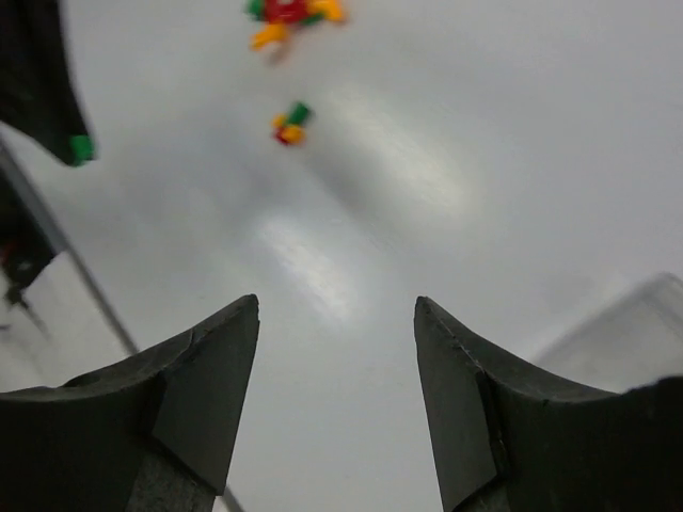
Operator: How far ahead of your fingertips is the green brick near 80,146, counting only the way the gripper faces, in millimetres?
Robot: About 120 millimetres, forward only.
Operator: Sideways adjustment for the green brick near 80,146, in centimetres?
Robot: It comes to 15.2 centimetres to the left.
